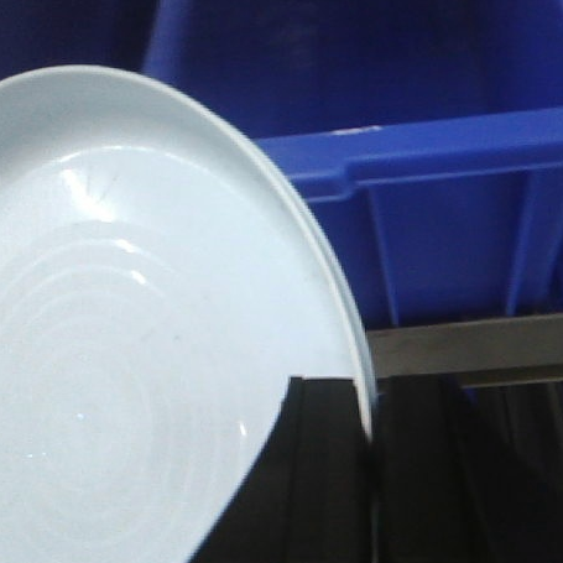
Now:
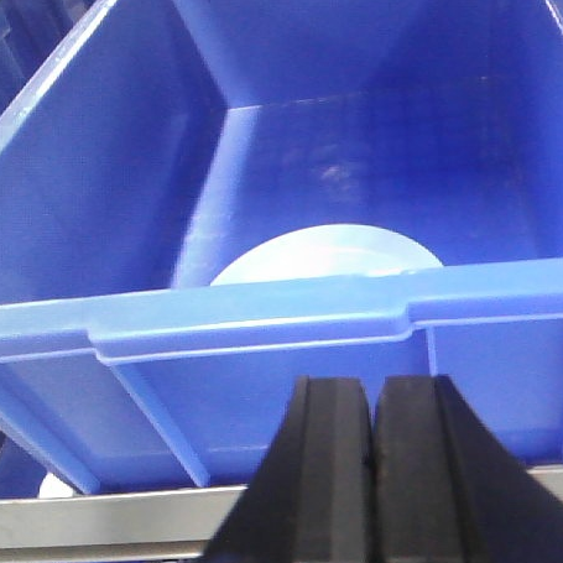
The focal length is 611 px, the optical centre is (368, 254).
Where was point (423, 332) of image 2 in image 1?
[366, 192]
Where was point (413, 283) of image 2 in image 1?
[352, 144]
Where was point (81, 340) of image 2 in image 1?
hidden
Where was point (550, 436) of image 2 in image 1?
[491, 292]
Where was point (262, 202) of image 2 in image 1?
[209, 72]
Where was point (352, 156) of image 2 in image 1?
[301, 21]
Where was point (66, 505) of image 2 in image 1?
hidden
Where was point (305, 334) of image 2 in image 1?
hidden
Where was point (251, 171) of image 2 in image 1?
[195, 39]
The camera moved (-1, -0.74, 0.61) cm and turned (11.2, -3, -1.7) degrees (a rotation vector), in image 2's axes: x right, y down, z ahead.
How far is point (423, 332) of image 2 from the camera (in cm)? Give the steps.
Same point in image 1: (366, 192)
Lens distortion: small
Corrected for the turn = (366, 192) rotated by (-11.2, 3, 1.7) degrees = (398, 312)
Parallax in x = 398 - 423 = -25 px
Pixels from centre = 398 - 368 = 30 px
Depth = (focal length * move right - pixels from centre * move ahead) / parallax = (611 * (-1) - 30 * 0.61) / (-25) = (-611 - 18.3) / (-25) = -629.3 / (-25) = 25.2 cm
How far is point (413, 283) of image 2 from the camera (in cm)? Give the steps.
Same point in image 1: (352, 144)
Lens distortion: small
Corrected for the turn = (352, 144) rotated by (-11.2, 3, 1.7) degrees = (386, 265)
Parallax in x = 386 - 413 = -27 px
Pixels from centre = 386 - 368 = 18 px
Depth = (focal length * move right - pixels from centre * move ahead) / parallax = (611 * (-1) - 18 * 0.61) / (-27) = (-611 - 10.98) / (-27) = -621.98 / (-27) = 23.0 cm
